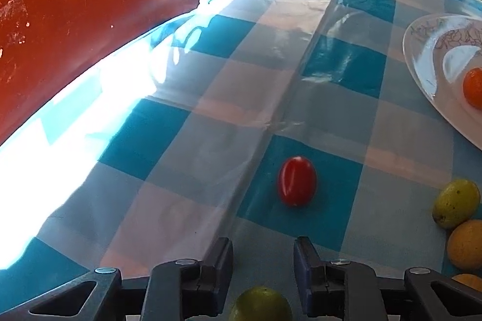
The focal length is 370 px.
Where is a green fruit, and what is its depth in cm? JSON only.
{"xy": [258, 315], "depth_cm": 12.9}
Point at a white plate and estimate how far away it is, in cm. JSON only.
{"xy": [427, 65], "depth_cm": 25.2}
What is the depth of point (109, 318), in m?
0.077
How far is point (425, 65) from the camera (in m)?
0.250
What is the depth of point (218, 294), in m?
0.104
